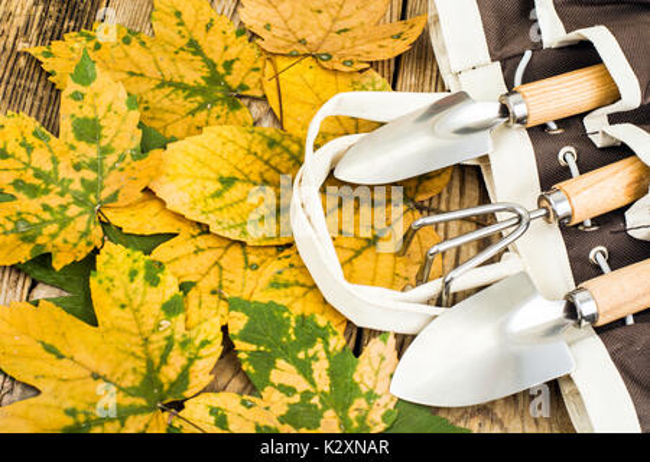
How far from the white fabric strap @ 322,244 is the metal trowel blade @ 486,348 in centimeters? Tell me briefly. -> The distance is about 14.8 centimeters.
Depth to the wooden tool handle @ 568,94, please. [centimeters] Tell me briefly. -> 78.9 centimeters, roughly.
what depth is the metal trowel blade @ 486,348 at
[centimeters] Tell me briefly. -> 72.7 centimeters or so.
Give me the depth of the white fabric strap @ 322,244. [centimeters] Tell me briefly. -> 75.3 centimeters, roughly.
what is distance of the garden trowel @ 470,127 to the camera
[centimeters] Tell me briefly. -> Roughly 79.1 centimeters.
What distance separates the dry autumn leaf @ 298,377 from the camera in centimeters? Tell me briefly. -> Maybe 72.1 centimeters.
